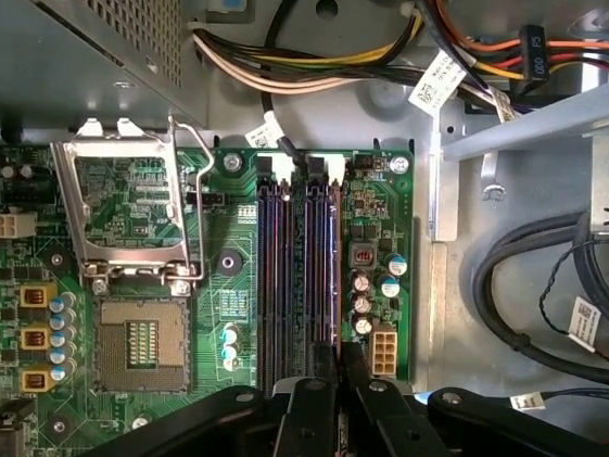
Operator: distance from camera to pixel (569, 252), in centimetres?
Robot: 18 cm
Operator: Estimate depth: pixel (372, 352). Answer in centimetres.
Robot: 18 cm
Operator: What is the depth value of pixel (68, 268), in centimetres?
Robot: 19 cm
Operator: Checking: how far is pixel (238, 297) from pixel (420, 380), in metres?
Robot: 0.09 m
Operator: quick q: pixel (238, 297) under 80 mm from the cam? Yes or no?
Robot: No
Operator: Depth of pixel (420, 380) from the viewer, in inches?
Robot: 8 in
